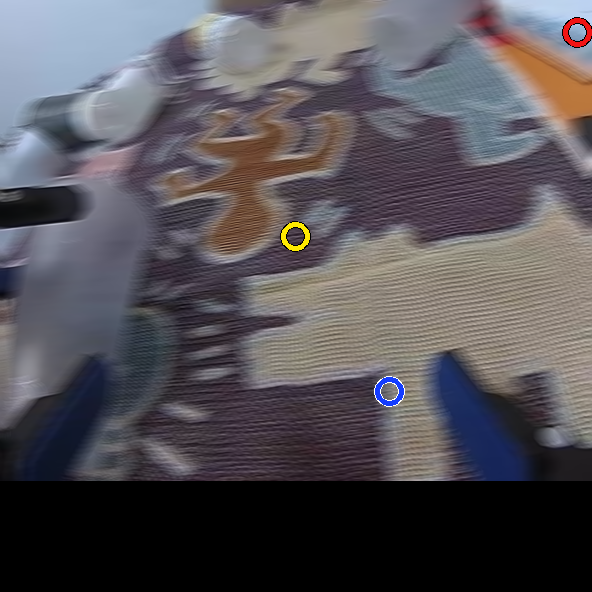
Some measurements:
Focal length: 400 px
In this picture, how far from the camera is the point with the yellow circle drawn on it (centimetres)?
~22.8 cm
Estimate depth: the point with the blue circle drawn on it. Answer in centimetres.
~15.3 cm
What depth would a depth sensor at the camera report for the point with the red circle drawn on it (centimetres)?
~21.0 cm
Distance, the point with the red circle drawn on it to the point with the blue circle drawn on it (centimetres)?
~27.6 cm
